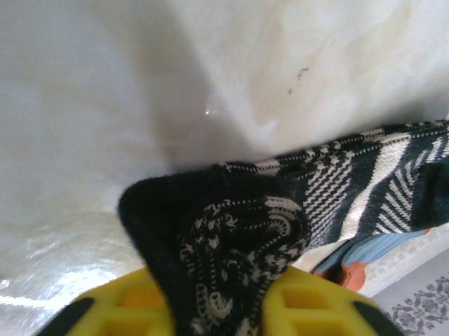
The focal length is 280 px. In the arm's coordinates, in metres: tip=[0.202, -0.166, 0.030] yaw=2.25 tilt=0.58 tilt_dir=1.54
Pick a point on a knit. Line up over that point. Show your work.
Knit: at (215, 220)
Spot straight below the gripper: (199, 225)
Gap right in the image ≈ -0.001 m
Gap up in the image ≈ 0.028 m
Image right, in the arm's axes = (cos(yaw), sin(yaw)) = (cos(2.25), sin(2.25)) = (-0.628, 0.778)
Image up, in the arm's axes = (-sin(yaw), cos(yaw)) = (-0.778, -0.628)
Move = gap right × image right + gap up × image up = -0.001 × (-0.628, 0.778) + 0.028 × (-0.778, -0.628) = (-0.021, -0.018) m
New position = tip + move = (0.202, -0.166) + (-0.021, -0.018) = (0.181, -0.184) m
Distance to move = √((-0.021)² + (-0.018)²) = 0.028 m
Lined up to begin with (within 0.02 m)? 0.028 ≥ 0.02, so no
